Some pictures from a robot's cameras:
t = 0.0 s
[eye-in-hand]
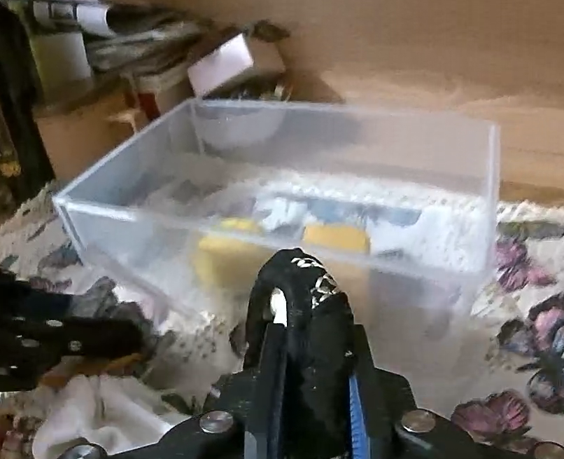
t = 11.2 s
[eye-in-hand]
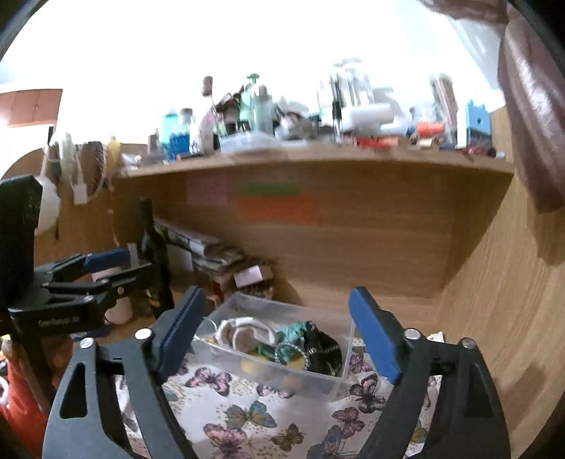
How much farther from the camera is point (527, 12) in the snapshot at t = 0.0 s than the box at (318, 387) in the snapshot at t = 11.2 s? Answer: 52 millimetres
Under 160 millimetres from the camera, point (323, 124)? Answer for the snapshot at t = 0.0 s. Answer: no
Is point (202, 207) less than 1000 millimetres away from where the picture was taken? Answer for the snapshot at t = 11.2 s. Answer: yes
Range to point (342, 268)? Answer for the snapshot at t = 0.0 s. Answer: 181 millimetres
